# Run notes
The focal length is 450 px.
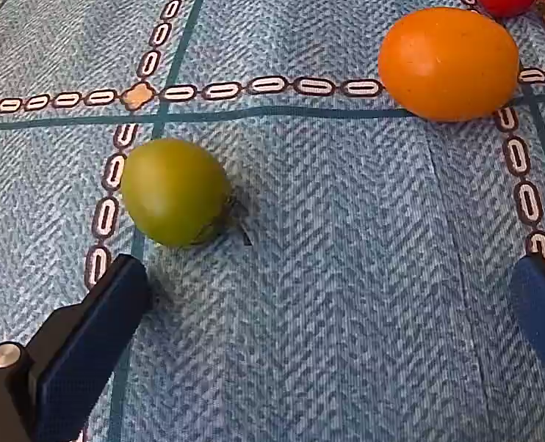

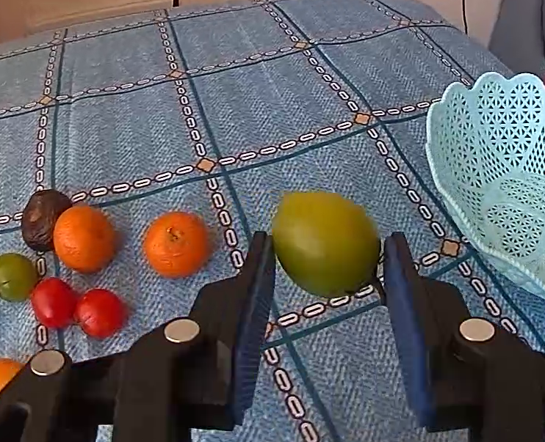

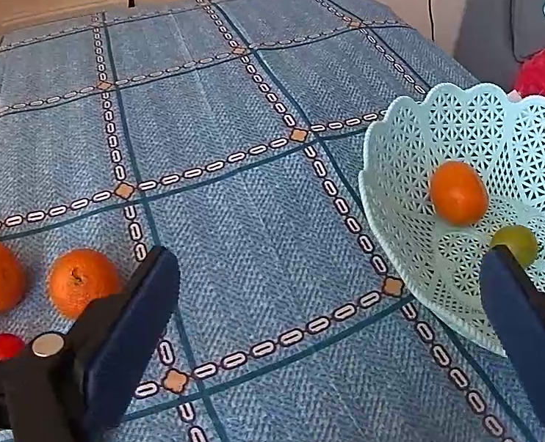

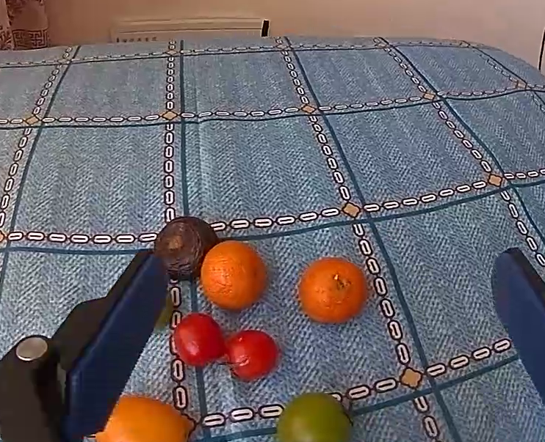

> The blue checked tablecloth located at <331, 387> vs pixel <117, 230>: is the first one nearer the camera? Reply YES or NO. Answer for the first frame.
YES.
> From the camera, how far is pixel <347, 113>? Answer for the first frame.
The z-distance from the camera to pixel <347, 113> is 14.0cm.
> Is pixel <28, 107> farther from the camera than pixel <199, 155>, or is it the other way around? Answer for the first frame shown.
Of pixel <28, 107> and pixel <199, 155>, the one farther from the camera is pixel <28, 107>.
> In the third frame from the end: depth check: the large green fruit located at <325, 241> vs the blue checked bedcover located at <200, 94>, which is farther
Comparing the large green fruit located at <325, 241> with the blue checked bedcover located at <200, 94>, the object at greater depth is the blue checked bedcover.
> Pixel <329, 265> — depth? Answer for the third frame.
The distance from the camera to pixel <329, 265> is 25.8cm.
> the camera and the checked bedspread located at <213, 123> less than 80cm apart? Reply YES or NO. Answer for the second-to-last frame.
YES.
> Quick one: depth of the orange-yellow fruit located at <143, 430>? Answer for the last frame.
The orange-yellow fruit located at <143, 430> is at a depth of 18.8cm.
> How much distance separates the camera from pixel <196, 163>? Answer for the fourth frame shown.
Seen from the camera, pixel <196, 163> lies at a depth of 34.4cm.
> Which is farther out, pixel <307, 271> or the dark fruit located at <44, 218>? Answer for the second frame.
Between pixel <307, 271> and the dark fruit located at <44, 218>, the greater distance from the camera belongs to the dark fruit located at <44, 218>.
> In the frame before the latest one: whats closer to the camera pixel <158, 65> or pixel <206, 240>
When pixel <158, 65> and pixel <206, 240> are compared by distance to the camera, the closer is pixel <206, 240>.
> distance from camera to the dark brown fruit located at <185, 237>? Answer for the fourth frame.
Measured from the camera, the dark brown fruit located at <185, 237> is 27.1cm away.
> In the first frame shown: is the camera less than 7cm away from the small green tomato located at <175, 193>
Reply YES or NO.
NO.
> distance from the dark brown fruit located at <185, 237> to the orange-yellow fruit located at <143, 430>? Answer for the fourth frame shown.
Straight-line distance, the dark brown fruit located at <185, 237> to the orange-yellow fruit located at <143, 430>: 12.1cm.
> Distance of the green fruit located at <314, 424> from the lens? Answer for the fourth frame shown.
Relative to the camera, the green fruit located at <314, 424> sits at a depth of 19.6cm.
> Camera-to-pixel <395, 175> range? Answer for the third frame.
Seen from the camera, pixel <395, 175> lies at a depth of 26.2cm.
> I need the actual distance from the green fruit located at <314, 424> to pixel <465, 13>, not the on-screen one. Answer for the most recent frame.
Measured in 3D, the distance from the green fruit located at <314, 424> to pixel <465, 13> is 129.4cm.
